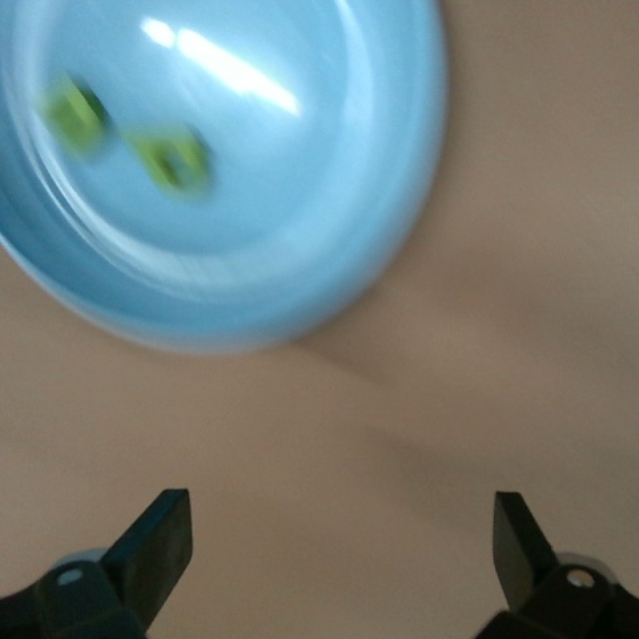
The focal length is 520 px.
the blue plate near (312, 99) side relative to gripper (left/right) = left
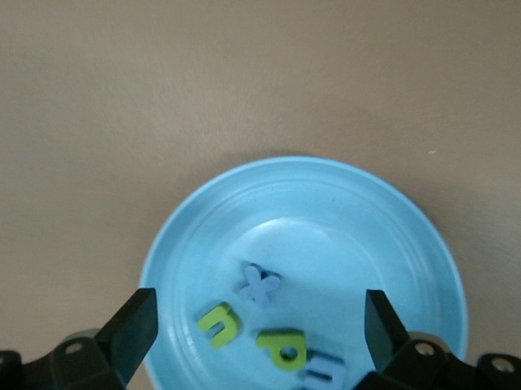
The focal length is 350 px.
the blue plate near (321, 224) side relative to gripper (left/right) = right
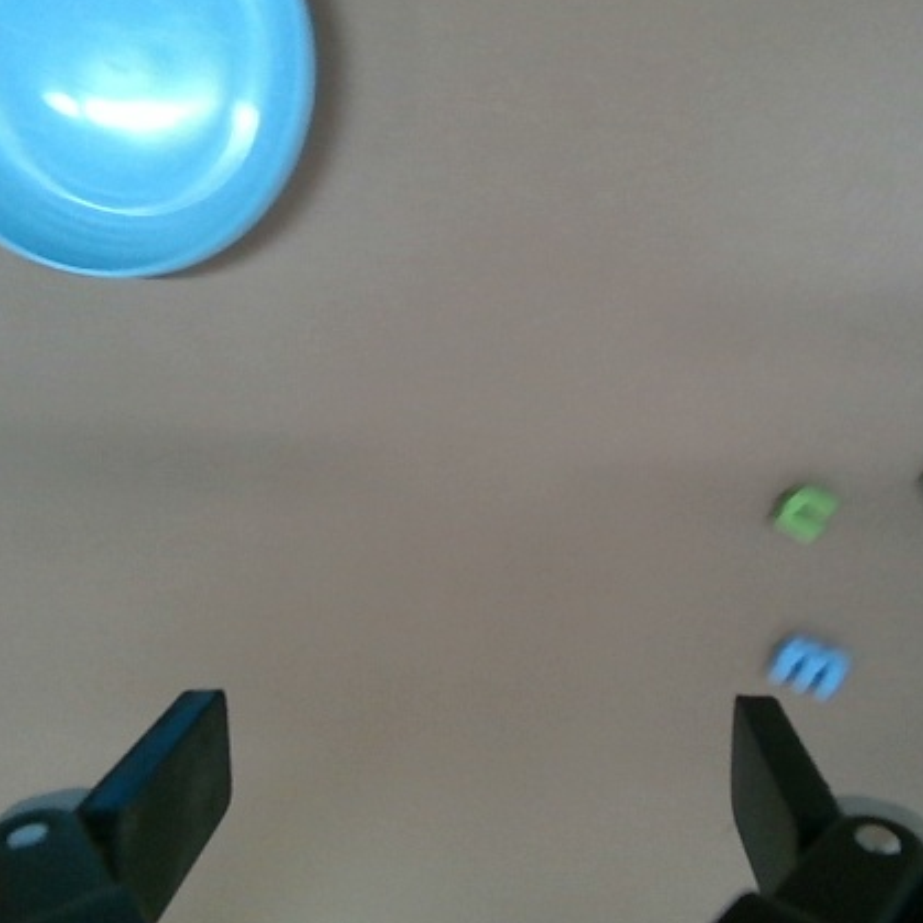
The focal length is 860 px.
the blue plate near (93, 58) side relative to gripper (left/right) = left
